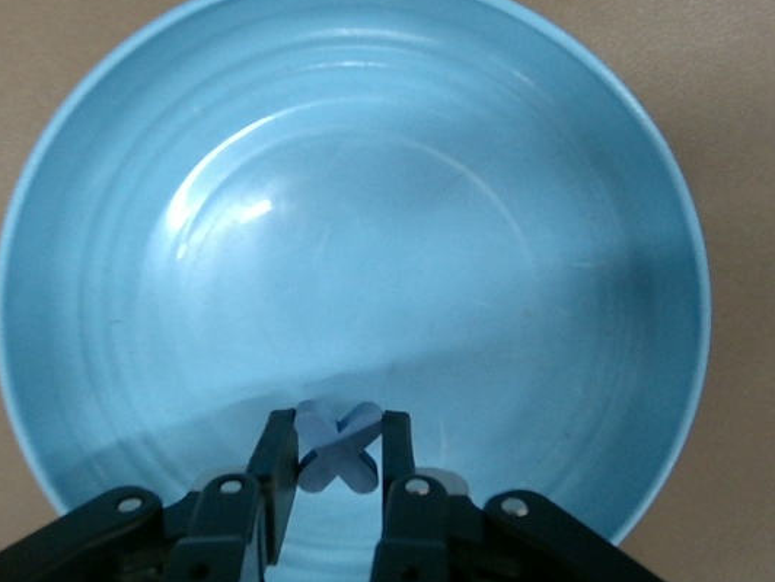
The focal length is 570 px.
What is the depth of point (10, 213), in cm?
14.9
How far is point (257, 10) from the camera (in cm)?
14.9
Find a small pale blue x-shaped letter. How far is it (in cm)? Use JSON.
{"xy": [340, 445], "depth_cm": 15.4}
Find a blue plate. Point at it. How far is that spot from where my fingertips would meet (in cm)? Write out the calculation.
Where the fingertips would meet: pixel (337, 466), depth ≈ 16.4 cm
Blue plate: pixel (63, 174), depth ≈ 15.5 cm
Forward = object depth - fingertip depth = 15.5 - 16.4 = -0.9 cm
Right of the fingertips ≈ -7.5 cm
Down from the fingertips ≈ -8.4 cm
Distance = √(forward² + right² + down²) = √((-0.9)² + (-7.5)² + (-8.4)²) = 11.3 cm
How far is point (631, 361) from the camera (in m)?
0.172
